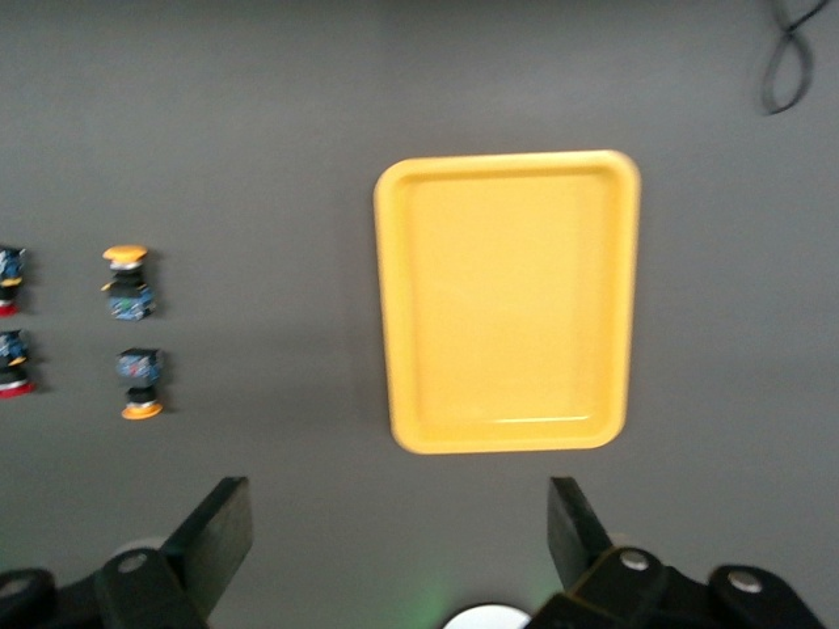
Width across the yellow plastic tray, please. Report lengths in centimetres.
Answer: 26.9 cm
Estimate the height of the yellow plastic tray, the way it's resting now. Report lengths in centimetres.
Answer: It's 2.8 cm tall.
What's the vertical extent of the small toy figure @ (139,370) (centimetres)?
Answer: It's 2.9 cm tall.
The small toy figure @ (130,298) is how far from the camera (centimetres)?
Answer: Around 56.2 cm.
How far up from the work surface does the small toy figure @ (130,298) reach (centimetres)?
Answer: I'd say 3.0 cm.
